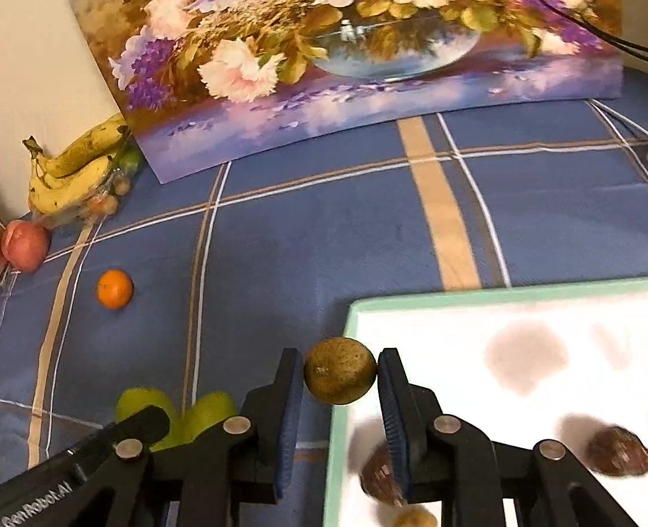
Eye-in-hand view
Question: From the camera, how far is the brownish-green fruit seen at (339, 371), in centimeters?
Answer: Somewhere near 11.6cm.

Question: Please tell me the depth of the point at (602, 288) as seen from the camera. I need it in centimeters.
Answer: I'd estimate 17.5cm.

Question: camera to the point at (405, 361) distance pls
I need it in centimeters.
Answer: Roughly 21.5cm.

